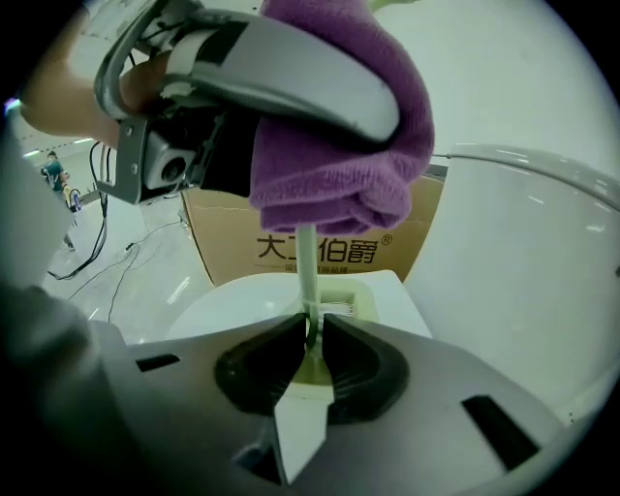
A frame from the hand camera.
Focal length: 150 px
Looking at the surface at (411, 231) and the surface at (184, 241), the one further back is the surface at (184, 241).
Along the camera's viewing axis, the surface at (230, 263) is 17 inches out.
Looking through the camera, the surface at (280, 235) is about 16 inches away.
